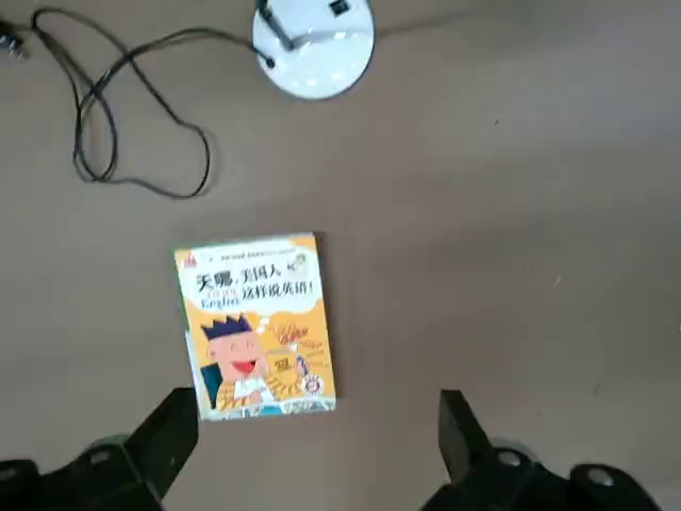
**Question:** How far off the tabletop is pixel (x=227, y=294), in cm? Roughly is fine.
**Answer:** 3 cm

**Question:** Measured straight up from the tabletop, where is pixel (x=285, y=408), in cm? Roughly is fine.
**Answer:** 3 cm

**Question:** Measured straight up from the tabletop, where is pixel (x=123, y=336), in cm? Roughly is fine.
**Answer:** 0 cm

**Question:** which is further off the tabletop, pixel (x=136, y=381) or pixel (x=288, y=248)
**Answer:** Pixel (x=288, y=248)

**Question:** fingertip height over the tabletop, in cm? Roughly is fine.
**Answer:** 39 cm

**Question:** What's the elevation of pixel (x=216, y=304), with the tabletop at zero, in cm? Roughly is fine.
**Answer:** 3 cm

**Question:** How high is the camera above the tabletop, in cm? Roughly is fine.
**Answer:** 53 cm

